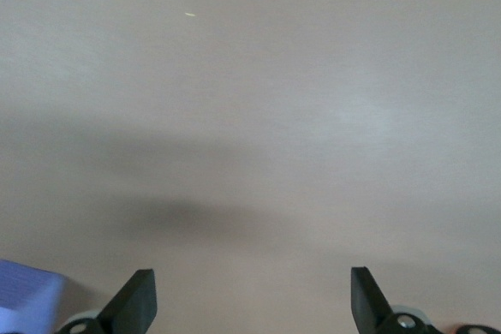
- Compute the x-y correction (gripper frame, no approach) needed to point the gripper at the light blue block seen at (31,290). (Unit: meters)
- 0.194 meters left, 0.070 meters down
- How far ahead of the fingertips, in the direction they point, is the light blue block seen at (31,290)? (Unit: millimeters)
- 107 millimeters
